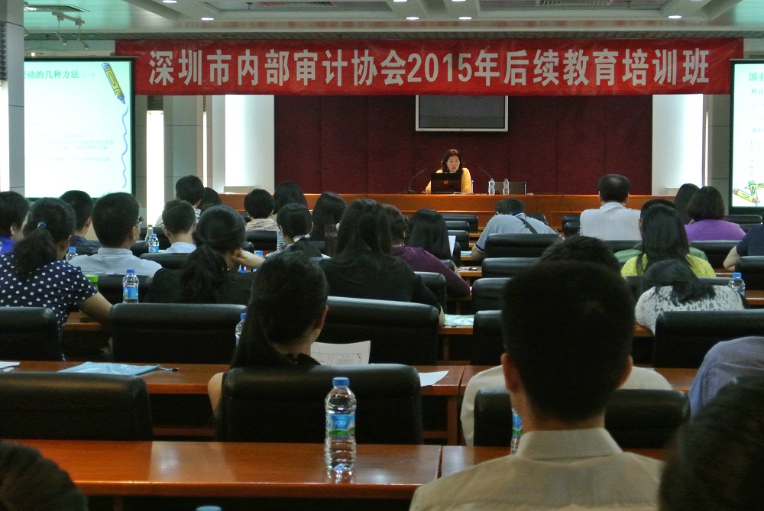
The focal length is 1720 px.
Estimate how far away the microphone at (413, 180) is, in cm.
1880.0
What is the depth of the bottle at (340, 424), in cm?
335.5
